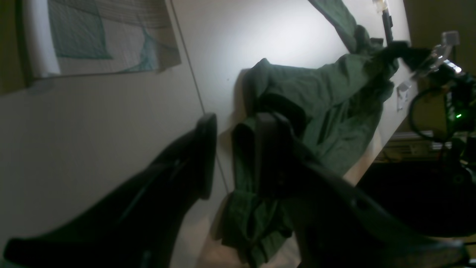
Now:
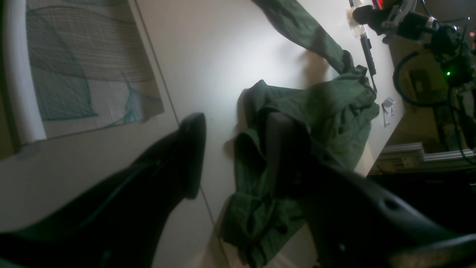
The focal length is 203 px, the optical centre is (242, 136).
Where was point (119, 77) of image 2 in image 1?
[135, 21]
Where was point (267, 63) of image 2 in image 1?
[286, 27]
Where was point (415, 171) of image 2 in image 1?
[422, 160]
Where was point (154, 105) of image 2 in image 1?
[170, 56]
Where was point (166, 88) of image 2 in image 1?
[182, 39]
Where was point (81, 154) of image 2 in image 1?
[95, 97]
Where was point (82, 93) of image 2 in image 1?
[96, 32]
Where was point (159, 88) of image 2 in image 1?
[176, 39]
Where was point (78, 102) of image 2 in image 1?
[92, 41]
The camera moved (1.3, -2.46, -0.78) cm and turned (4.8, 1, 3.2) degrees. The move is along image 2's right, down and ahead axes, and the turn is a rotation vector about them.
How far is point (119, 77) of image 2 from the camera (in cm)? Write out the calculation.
Same point in image 1: (135, 21)
Lens distortion: small
Without the rotation = (135, 21) rotated by (-4.8, -1, -3.2) degrees = (129, 47)
Disparity in y = 47 - 77 = -30 px
Pixels from centre = 47 - 136 = -89 px
Depth = (focal length · move down - pixels from centre · move ahead) / disparity = (203 · (-2.46) - (-89) · (-0.78)) / (-30) = (-499.38 - 69.42) / (-30) = -568.8 / (-30) = 19.0 cm
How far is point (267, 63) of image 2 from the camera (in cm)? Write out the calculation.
Same point in image 1: (286, 27)
Lens distortion: small
Without the rotation = (286, 27) rotated by (-4.8, -1, -3.2) degrees = (275, 46)
Disparity in y = 46 - 63 = -17 px
Pixels from centre = 46 - 136 = -90 px
Depth = (focal length · move down - pixels from centre · move ahead) / disparity = (203 · (-2.46) - (-90) · (-0.78)) / (-17) = (-499.38 - 70.2) / (-17) = -569.58 / (-17) = 33.5 cm
